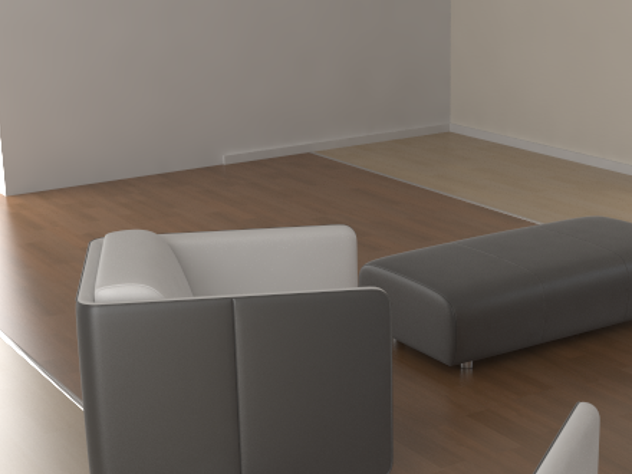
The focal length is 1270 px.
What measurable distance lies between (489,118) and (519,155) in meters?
0.60

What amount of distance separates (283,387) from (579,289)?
1667mm

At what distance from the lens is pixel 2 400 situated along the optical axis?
4681 mm

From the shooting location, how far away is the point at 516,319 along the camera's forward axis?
15.8ft

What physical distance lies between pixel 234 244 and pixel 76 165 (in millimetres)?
3939

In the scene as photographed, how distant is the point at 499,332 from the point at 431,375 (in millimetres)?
302

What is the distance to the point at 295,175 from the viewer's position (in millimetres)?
8185

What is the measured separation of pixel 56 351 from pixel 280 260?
129 cm

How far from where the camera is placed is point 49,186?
7986 mm

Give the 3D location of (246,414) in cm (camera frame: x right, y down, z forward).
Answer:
(-21, 52, 375)

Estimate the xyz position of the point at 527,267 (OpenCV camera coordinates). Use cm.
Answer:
(82, 12, 493)

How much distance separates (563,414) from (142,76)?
14.9ft

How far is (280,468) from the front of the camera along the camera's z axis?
3.81m

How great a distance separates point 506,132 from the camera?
8.97 metres

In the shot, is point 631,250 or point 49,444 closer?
point 49,444

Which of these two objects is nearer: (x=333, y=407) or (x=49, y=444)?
(x=333, y=407)

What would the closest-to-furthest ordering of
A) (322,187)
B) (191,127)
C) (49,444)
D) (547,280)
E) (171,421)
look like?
(171,421)
(49,444)
(547,280)
(322,187)
(191,127)

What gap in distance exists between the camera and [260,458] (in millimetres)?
3791

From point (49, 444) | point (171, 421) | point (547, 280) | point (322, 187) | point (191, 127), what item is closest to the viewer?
point (171, 421)

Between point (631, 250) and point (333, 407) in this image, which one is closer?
point (333, 407)

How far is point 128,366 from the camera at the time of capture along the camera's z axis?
3.67 meters

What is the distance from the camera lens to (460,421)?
438 centimetres

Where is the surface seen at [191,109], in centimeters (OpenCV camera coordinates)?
(-81, -83, 838)
